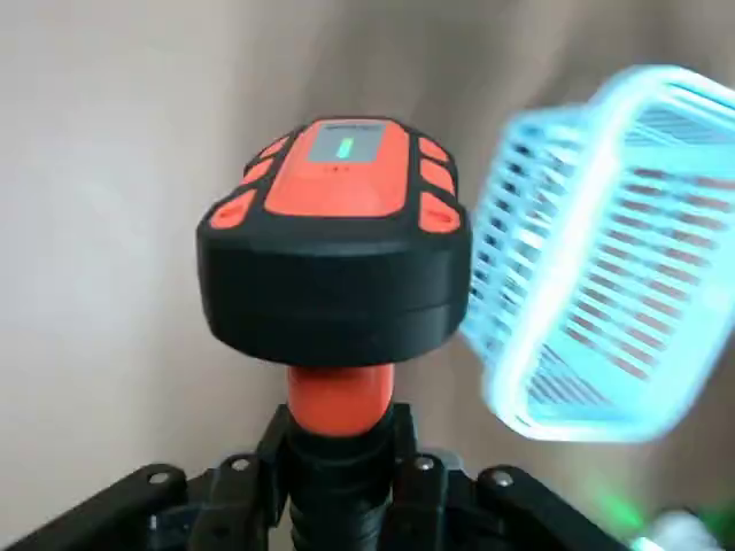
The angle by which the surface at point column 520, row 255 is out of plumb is 5 degrees.
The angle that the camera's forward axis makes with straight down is 26 degrees.
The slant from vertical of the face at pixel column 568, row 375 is 5 degrees.
